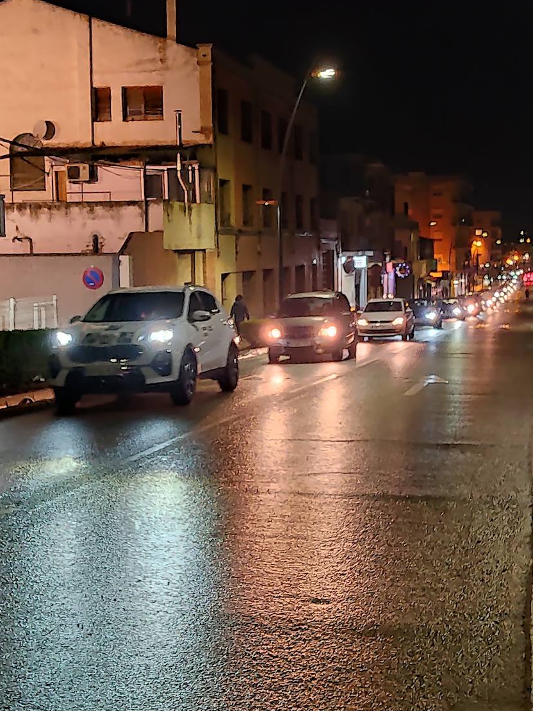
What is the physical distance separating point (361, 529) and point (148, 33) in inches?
1358

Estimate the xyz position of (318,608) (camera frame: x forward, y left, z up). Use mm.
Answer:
(6044, -304, -1487)

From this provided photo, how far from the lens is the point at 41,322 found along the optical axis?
2618cm

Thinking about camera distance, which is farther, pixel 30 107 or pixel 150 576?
pixel 30 107

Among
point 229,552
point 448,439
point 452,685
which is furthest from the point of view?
point 448,439

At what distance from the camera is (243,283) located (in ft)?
143

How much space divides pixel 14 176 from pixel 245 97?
10.1 metres

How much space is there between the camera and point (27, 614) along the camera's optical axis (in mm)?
5974

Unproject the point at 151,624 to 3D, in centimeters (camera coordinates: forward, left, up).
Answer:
(576, 64, -150)

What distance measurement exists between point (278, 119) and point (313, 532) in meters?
41.6

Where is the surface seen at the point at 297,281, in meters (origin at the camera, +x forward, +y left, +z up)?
(52.51, -1.60, 3.82)

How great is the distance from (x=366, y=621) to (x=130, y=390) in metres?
10.1

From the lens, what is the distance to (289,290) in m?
50.7

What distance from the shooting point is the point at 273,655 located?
528 cm

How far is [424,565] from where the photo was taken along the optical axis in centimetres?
693

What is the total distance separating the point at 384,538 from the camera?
7.65 meters

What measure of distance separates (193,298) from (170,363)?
7.56 ft

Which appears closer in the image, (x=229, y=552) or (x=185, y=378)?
(x=229, y=552)

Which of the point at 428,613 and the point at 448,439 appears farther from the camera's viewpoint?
the point at 448,439

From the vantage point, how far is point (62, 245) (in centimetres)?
3617

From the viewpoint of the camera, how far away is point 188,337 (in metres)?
16.2

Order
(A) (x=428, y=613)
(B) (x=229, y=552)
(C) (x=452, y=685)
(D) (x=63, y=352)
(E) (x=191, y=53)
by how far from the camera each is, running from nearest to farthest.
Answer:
(C) (x=452, y=685) < (A) (x=428, y=613) < (B) (x=229, y=552) < (D) (x=63, y=352) < (E) (x=191, y=53)

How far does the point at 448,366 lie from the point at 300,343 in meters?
3.67
